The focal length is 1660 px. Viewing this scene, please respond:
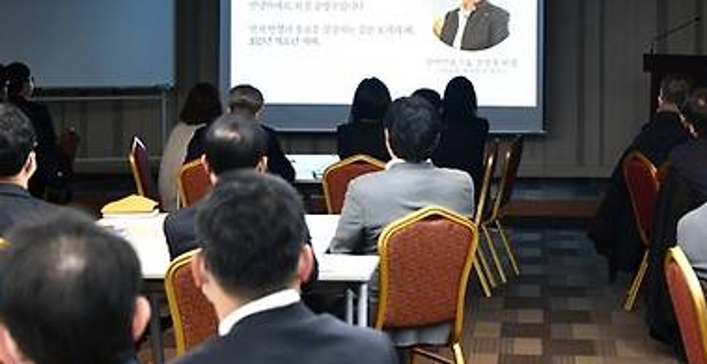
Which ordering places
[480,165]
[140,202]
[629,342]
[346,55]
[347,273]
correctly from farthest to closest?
[346,55] > [480,165] > [629,342] > [140,202] > [347,273]

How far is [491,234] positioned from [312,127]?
2.54 metres

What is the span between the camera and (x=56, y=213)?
2.25 metres

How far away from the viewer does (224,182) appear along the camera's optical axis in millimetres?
2829

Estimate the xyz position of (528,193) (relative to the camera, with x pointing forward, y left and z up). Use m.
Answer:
(14.60, -1.54, -0.10)

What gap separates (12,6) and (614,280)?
6560 mm

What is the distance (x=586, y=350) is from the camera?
807 centimetres

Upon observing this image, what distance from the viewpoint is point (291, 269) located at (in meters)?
2.71

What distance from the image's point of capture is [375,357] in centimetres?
264

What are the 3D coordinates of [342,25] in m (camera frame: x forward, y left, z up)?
(14.66, 0.10, 1.38)

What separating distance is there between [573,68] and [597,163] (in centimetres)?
90

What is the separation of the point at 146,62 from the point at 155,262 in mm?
9669

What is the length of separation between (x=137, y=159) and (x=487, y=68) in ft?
19.9

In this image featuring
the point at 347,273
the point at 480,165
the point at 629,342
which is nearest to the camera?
the point at 347,273

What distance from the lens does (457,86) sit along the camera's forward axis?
10.1 m

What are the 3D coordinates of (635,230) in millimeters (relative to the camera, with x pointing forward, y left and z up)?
(9187, -1558, -268)

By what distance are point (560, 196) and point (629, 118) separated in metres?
1.34

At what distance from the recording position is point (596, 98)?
49.8 feet

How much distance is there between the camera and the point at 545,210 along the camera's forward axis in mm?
13875

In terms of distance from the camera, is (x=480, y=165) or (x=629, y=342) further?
(x=480, y=165)

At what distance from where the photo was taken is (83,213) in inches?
95.2

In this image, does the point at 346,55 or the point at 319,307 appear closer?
the point at 319,307
